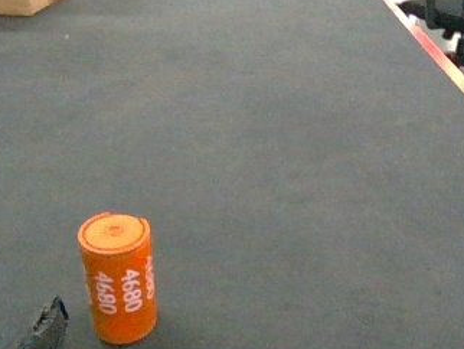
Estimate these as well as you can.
### Quick check: width of the orange cap @ (117, 279)?
A) 4.2 cm
B) 2.0 cm
A

### What's the real length of the orange cap @ (117, 279), longest dimension?
A) 9.1 cm
B) 5.1 cm
A

